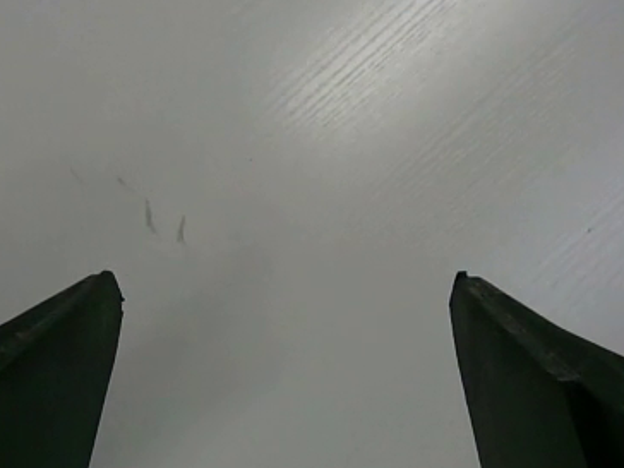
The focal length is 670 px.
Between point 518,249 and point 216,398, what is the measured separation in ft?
0.582

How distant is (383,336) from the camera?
1.172 ft

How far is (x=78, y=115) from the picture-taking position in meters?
0.324

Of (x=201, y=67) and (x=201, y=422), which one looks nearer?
(x=201, y=67)

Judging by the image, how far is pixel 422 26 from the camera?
1.110 feet

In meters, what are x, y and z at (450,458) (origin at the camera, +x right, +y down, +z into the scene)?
(0.075, 0.122, 0.371)

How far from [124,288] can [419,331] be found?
0.506ft

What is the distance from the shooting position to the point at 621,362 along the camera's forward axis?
92 millimetres

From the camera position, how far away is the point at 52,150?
1.066 ft

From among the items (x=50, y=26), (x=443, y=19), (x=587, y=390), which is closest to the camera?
(x=587, y=390)

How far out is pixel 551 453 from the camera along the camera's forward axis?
0.090 m

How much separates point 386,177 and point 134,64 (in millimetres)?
138

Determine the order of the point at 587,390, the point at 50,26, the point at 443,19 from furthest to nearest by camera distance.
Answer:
the point at 443,19, the point at 50,26, the point at 587,390

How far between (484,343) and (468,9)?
0.261 m

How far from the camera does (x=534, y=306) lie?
36.5 centimetres

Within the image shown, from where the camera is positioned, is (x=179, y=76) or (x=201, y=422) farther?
(x=201, y=422)

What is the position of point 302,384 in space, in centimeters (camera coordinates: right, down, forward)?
(-0.5, 7.9, 35.5)

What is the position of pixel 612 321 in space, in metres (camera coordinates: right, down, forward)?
(0.166, 0.048, 0.372)

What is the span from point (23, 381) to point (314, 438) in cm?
27.6

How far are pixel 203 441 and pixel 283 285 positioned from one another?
3.61 inches

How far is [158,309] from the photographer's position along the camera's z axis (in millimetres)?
341

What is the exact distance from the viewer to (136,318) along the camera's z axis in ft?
1.117

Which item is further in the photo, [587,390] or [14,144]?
[14,144]
